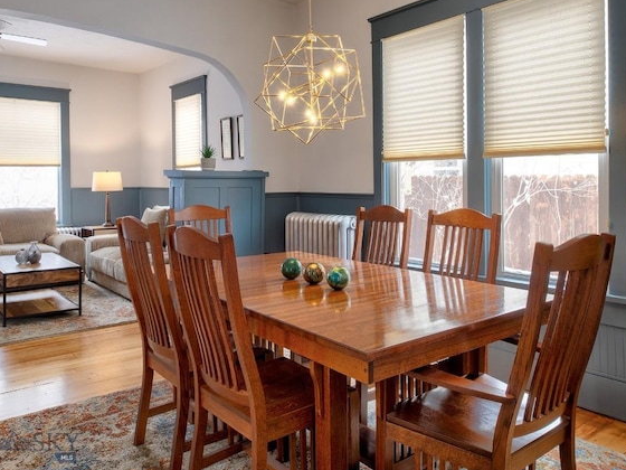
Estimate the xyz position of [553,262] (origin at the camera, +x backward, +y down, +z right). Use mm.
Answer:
(-1333, 68, 601)

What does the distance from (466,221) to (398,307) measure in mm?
982

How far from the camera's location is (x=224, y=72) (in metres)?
4.49

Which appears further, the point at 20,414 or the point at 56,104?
the point at 56,104

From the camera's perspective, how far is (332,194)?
14.8 ft

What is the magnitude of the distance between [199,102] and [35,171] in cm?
257

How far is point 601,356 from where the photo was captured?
290 cm

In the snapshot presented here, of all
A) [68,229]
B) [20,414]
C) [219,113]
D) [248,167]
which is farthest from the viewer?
[68,229]

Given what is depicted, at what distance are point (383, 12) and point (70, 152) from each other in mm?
5125

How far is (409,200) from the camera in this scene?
3976 millimetres

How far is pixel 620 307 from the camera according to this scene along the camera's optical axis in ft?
9.16

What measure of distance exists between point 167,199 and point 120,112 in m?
1.59

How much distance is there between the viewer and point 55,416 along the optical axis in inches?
106

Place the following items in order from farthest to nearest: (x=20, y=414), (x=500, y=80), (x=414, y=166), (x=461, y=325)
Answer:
1. (x=414, y=166)
2. (x=500, y=80)
3. (x=20, y=414)
4. (x=461, y=325)

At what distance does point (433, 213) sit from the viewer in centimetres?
283

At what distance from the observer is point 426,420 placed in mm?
1641

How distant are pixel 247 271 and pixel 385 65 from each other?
220cm

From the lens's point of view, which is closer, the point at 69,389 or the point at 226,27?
the point at 69,389

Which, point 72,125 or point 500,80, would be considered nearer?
point 500,80

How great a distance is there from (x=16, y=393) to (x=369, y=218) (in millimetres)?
2274

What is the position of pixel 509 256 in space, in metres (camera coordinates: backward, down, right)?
(-3.37, 0.14, 1.24)

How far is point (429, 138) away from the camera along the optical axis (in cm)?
371

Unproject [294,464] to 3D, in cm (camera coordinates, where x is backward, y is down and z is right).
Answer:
(-182, 79, -6)
